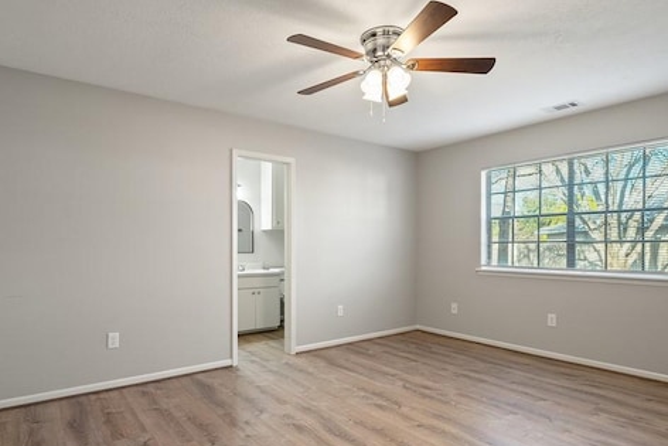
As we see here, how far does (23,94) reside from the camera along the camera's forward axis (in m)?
2.89

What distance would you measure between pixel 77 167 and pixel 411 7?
2.63 meters

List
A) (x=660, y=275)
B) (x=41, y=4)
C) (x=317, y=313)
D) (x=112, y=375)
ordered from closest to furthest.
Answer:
(x=41, y=4)
(x=112, y=375)
(x=660, y=275)
(x=317, y=313)

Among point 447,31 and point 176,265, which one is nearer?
point 447,31

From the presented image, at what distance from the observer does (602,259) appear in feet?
13.6

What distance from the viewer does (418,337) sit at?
204 inches

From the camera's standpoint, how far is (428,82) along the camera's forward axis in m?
3.30

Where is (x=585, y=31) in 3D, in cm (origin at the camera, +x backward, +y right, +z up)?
(-262, 148, 113)

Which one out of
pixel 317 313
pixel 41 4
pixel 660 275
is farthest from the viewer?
pixel 317 313

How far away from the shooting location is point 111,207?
3217 mm

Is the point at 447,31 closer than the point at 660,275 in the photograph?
Yes

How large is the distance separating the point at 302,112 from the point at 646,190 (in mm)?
3191

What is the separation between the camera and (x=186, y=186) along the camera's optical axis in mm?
3650

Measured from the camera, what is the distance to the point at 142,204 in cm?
338

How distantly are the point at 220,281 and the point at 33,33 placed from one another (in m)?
2.32

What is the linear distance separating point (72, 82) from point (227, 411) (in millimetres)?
2756

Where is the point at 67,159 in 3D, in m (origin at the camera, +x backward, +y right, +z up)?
(-3.04, -2.06, 0.49)

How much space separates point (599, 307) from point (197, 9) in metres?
4.19

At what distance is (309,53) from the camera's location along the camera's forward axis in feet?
9.01

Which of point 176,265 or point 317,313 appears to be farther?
point 317,313

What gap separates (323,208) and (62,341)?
2.83 metres

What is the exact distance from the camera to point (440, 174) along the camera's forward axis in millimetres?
5486

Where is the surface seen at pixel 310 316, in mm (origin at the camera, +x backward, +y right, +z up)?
(-4513, -274, -1053)
